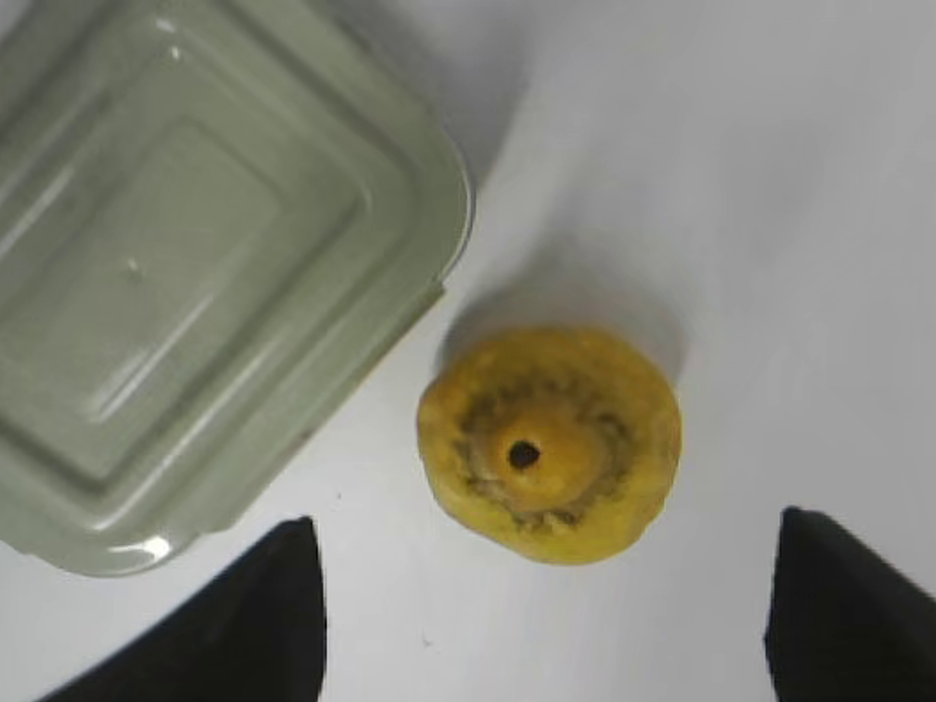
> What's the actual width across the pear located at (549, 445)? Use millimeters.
71 mm
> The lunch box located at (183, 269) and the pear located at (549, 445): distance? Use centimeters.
9.3 cm
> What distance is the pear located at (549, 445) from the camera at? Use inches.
7.5 in
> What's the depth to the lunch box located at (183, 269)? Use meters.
0.200 m
